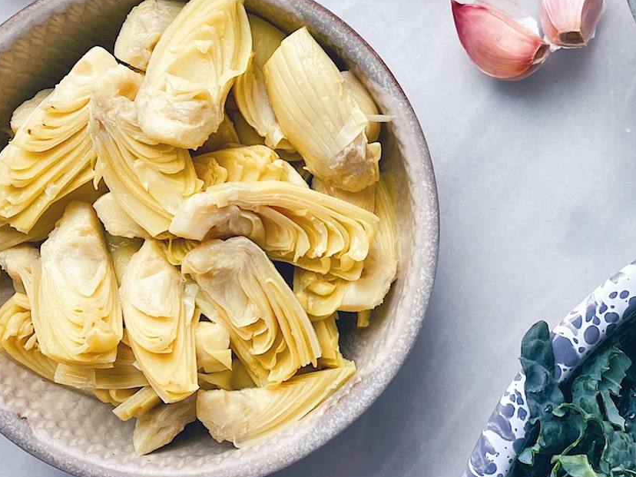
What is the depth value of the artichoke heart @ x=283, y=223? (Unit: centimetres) 38.0 cm
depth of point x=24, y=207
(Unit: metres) 0.381 m
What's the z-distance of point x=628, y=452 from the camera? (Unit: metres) 0.361 m
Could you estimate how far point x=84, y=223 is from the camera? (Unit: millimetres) 383 mm
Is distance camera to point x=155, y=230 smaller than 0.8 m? yes
